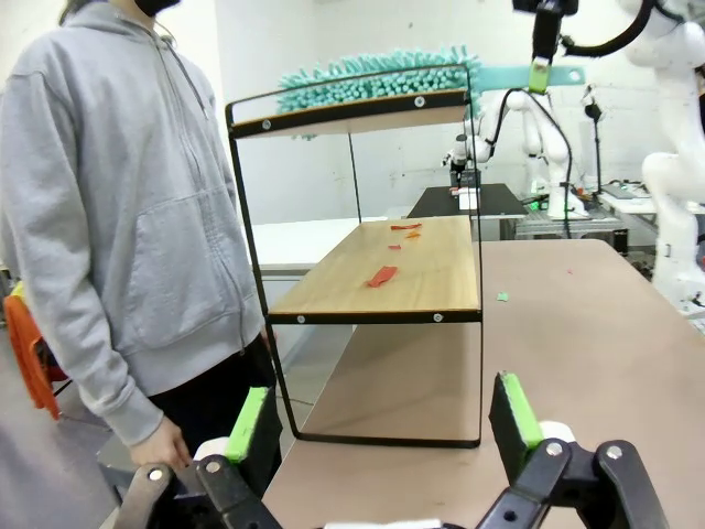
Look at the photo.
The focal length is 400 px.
Q1. Which has the larger depth value, the spot at pixel [261, 476] or the spot at pixel [557, 34]? Reply in plain English.
A1. The spot at pixel [557, 34] is the farther one.

Q2. Out of the spot at pixel [638, 263] and the spot at pixel [85, 152], which is closer in? Reply in plain English.
A2. That would be the spot at pixel [85, 152].

Q3. What distance separates the spot at pixel [669, 311] from the camera? Report lengths in cm. Reply in plain English.
A3. 55.3 cm, roughly.

Q4. Estimate the camera's range to the spot at pixel [57, 489]. Report lengths in cm. Reply in plain English.
A4. Close to 124.1 cm.

